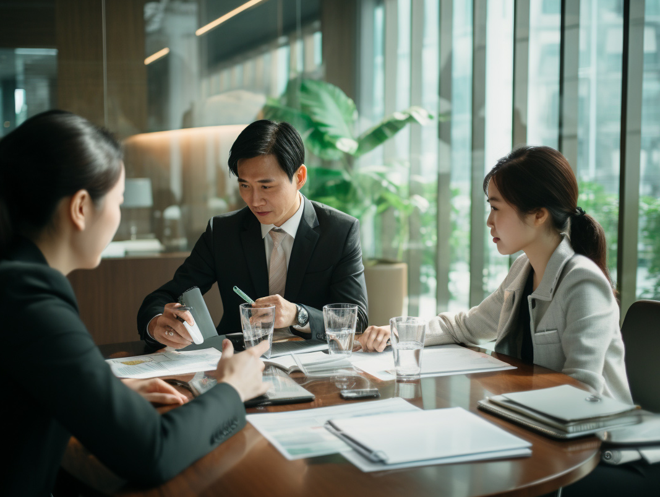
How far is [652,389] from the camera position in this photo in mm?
1751

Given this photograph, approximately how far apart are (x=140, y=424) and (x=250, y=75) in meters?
4.27

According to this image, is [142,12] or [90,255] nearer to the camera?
[90,255]

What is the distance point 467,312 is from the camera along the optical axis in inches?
84.3

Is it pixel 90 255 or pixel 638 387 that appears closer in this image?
pixel 90 255

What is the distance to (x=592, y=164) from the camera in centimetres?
385

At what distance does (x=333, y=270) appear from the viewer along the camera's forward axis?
2437 millimetres

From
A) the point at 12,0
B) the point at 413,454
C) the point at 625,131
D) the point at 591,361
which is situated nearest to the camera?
the point at 413,454

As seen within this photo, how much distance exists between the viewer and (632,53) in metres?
2.91

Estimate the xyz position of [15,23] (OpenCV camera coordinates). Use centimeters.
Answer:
(-226, -161, 445)

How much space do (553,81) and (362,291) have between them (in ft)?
7.43

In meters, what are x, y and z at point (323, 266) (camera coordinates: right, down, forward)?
(-0.03, 0.07, 2.42)

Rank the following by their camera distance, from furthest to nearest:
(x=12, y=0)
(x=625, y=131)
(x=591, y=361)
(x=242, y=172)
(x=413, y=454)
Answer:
(x=12, y=0) → (x=625, y=131) → (x=242, y=172) → (x=591, y=361) → (x=413, y=454)

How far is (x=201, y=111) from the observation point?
15.7 ft

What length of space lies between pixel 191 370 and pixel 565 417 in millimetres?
943

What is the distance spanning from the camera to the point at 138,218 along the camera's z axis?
15.5 feet

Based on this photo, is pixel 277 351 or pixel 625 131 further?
pixel 625 131

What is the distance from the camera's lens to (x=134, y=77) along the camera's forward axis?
183 inches

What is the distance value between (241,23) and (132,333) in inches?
98.7

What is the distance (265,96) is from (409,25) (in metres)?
1.25

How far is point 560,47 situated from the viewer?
3.25 m

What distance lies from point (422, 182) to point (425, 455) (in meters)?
3.85

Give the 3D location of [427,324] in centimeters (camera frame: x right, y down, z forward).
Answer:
(32, 25, 204)
